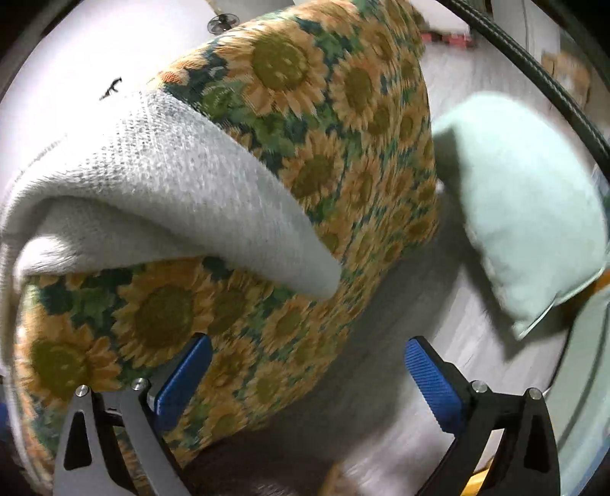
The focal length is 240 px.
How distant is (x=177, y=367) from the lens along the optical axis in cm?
7.6

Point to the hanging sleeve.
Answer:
[183,198]

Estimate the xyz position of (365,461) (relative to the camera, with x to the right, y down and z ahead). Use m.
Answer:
(0.166, 0.548, 0.477)

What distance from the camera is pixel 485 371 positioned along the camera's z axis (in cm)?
50.4

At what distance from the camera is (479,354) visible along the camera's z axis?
523mm

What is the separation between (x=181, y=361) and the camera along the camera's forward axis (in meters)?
0.08

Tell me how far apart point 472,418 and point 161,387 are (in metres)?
0.10

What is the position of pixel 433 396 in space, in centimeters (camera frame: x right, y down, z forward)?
(5.3, 5.3, 7.6)

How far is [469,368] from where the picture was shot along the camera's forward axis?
1.699 feet

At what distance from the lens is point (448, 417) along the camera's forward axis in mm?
62

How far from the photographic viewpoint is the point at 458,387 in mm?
64

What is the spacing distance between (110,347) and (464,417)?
183 mm

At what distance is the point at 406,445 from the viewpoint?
477 millimetres

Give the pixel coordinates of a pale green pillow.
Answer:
(526, 206)
